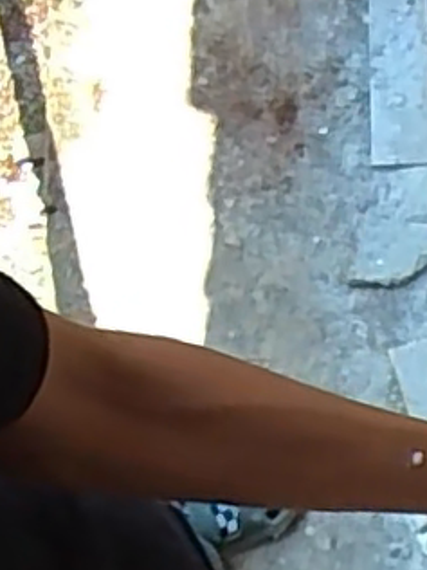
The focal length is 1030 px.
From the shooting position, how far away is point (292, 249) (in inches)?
65.96

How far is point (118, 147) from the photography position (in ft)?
5.92

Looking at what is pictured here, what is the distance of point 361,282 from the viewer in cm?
162.6

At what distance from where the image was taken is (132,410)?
1.507ft

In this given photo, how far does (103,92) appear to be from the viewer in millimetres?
1831

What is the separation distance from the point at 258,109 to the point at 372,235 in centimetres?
32.5

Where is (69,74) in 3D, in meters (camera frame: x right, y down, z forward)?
(-0.262, -0.382, 1.871)

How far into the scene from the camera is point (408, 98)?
1711 mm

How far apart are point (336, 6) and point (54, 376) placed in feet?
5.00

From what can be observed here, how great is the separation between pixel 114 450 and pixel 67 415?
0.03 meters

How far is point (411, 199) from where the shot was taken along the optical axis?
164.5 cm

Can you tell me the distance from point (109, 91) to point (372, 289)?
1.979 feet

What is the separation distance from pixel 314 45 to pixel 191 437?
4.755 ft

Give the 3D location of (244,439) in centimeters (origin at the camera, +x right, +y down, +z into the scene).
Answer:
(1.4, 6.9, 47.6)

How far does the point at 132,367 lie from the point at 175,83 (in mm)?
1425

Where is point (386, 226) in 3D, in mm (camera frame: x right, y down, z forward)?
(277, -93, 1630)

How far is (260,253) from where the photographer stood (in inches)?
66.60

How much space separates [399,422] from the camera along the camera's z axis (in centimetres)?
51.2
